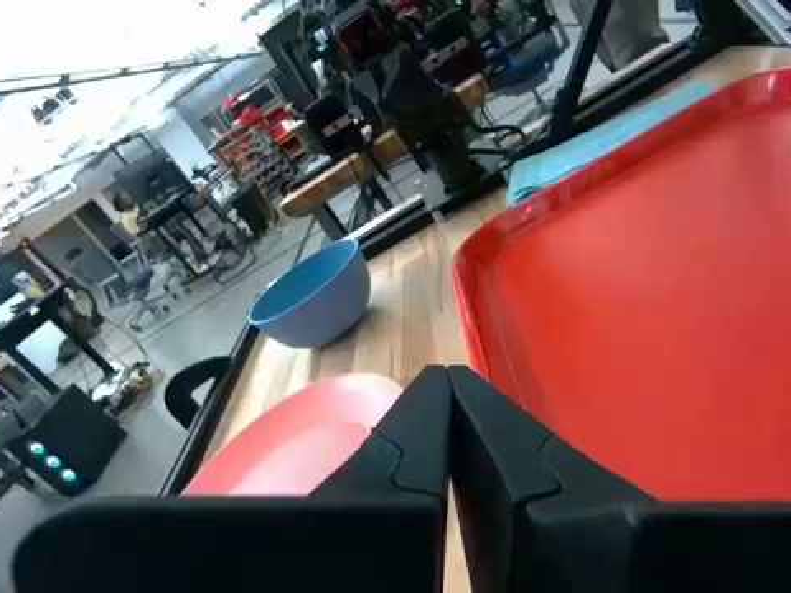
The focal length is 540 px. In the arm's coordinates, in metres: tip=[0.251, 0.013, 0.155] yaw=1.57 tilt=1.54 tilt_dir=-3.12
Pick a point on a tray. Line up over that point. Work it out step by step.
Tray: pixel (691, 295)
Spot straight below the gripper: below the image
Offset right in the image ≈ 0.111 m
Offset up in the image ≈ 0.231 m
Image right, in the arm's axes = (cos(yaw), sin(yaw)) = (cos(1.57), sin(1.57)) = (0.001, 1.000)
Image up, in the arm's axes = (-sin(yaw), cos(yaw)) = (-1.000, 0.001)
Move = offset right * image right + offset up * image up = 0.111 * (0.001, 1.000) + 0.231 * (-1.000, 0.001) = (-0.231, 0.111) m
Target = tip + move = (0.251, 0.013) + (-0.231, 0.111) = (0.020, 0.124) m
Distance to move = sqrt((-0.231)^2 + 0.111^2) = 0.256 m
Lined up before moving (within 0.02 m)? 0.256 >= 0.02, so no
